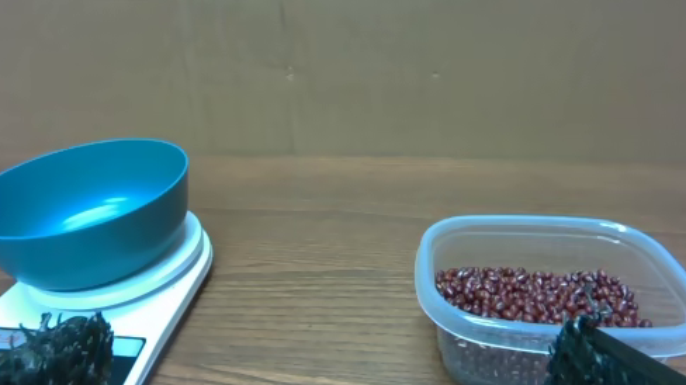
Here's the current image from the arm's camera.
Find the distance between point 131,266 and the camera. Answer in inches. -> Somewhere near 13.3 inches.
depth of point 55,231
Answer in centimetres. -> Approximately 40.7 centimetres.
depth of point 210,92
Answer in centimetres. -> Close to 62.8 centimetres.
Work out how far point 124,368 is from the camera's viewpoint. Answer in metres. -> I'd say 0.298 metres.
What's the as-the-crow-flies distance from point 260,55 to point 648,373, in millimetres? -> I get 582 millimetres.
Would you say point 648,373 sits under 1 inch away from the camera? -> No.
